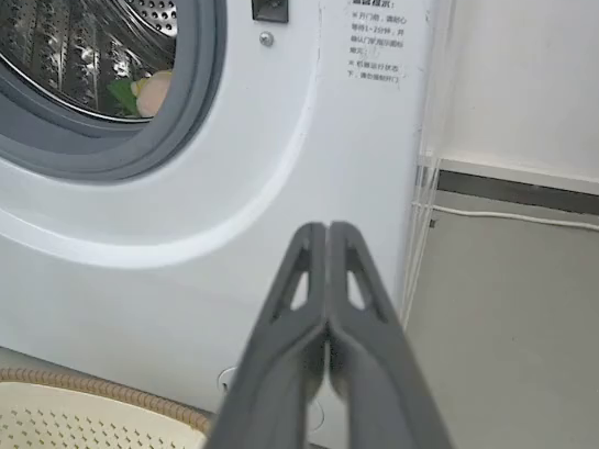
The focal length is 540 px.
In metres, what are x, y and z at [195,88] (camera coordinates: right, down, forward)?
(-0.072, -0.095, 0.368)

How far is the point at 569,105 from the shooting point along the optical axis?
0.795m

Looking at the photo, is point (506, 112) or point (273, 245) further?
point (506, 112)

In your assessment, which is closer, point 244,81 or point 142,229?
point 244,81

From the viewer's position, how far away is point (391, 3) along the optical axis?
0.273 m

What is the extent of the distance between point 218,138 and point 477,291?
530 millimetres

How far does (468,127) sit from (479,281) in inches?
10.02

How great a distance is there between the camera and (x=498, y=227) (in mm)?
886

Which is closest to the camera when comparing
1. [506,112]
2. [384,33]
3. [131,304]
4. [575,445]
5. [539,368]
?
[384,33]

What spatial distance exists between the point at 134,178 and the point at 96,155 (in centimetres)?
3.6

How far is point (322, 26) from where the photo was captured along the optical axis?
0.293 metres

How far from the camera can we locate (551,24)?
28.94 inches

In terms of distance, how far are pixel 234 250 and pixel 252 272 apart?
0.024 meters

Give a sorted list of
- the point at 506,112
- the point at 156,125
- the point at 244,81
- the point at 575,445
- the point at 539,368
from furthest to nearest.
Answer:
the point at 506,112, the point at 539,368, the point at 575,445, the point at 156,125, the point at 244,81

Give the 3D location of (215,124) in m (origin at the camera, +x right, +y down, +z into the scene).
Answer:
(-0.060, -0.072, 0.384)

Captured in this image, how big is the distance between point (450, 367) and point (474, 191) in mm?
366

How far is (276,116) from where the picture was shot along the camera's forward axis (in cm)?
36.0

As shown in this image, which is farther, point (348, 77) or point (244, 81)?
point (244, 81)

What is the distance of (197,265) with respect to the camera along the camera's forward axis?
453 millimetres

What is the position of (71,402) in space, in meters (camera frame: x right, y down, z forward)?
(-0.216, 0.168, 0.516)

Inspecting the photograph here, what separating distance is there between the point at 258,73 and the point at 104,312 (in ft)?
1.073

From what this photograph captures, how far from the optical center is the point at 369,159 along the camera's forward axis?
13.16 inches

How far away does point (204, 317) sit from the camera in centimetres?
49.9
